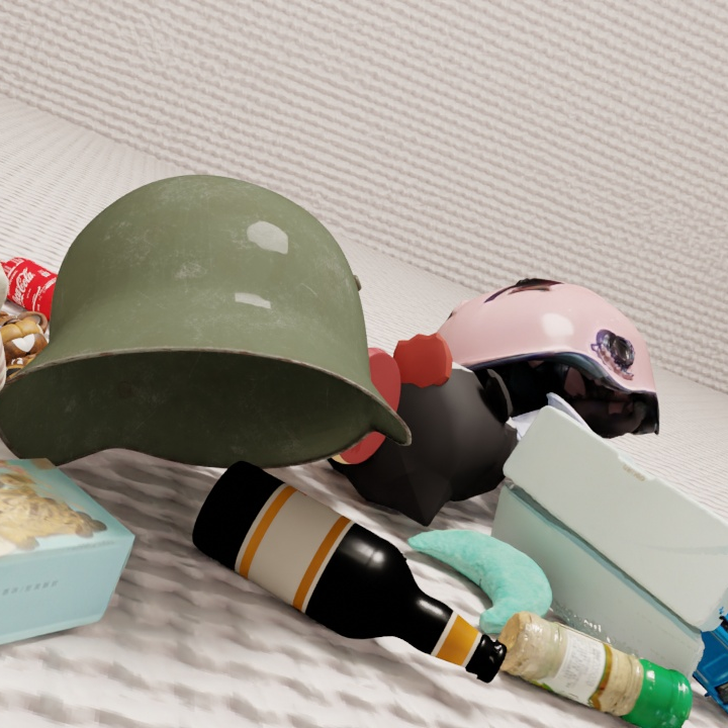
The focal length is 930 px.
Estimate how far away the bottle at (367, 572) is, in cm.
52.4
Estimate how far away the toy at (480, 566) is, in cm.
65.5
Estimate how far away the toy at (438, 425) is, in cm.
77.3
